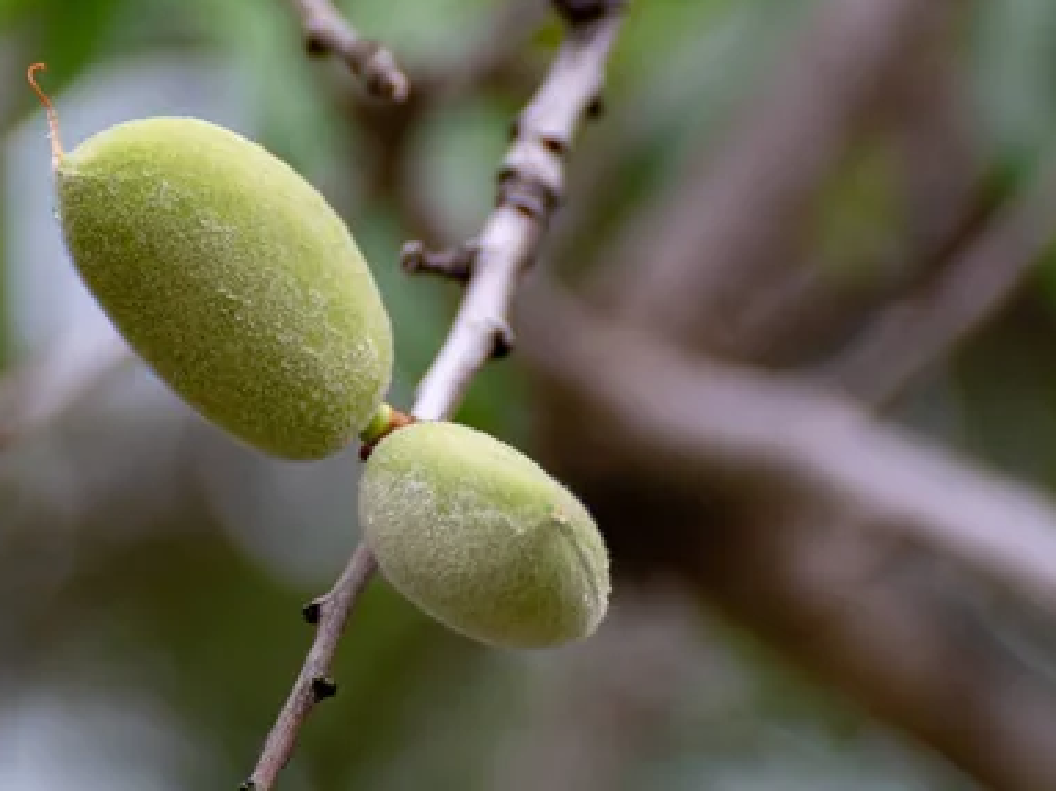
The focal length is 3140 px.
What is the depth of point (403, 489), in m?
0.21
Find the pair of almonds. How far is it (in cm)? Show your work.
Pixel: (318, 367)
Opposite edges: (48, 103), (583, 632)
Apparent size = sqrt((583 - 48)^2 + (632 - 103)^2) = 752 px
Real size: about 5.2 cm
Distance from the camera = focal length * real size / apparent size = 3140 * 5.2 / 752 = 21.7 cm
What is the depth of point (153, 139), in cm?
21.9
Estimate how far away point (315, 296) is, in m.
0.22
